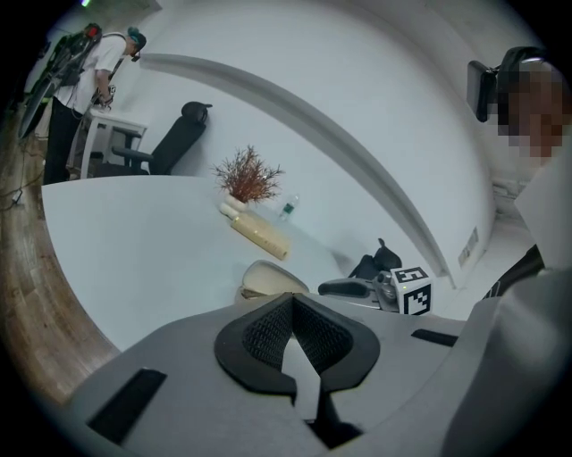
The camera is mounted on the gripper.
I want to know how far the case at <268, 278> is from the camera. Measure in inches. 11.5 in
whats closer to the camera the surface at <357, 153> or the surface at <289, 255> the surface at <289, 255>
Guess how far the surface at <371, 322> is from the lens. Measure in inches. 2.4 in
